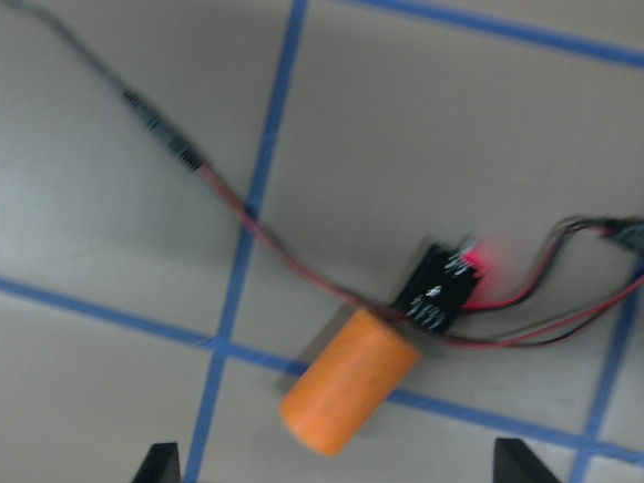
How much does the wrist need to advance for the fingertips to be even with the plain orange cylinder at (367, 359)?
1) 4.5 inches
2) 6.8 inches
1) 4.5 inches
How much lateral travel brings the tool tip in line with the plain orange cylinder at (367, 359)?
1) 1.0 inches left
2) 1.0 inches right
2) 1.0 inches right
